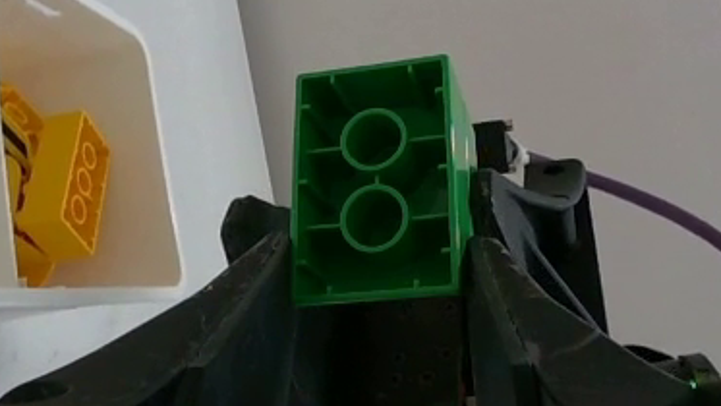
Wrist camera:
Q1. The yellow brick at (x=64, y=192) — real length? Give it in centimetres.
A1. approx. 6.9 cm

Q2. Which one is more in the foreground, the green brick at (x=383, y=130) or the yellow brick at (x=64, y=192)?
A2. the green brick

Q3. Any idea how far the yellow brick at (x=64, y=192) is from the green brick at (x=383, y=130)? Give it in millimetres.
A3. approx. 225 mm

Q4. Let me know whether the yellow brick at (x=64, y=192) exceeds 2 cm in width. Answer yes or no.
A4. yes

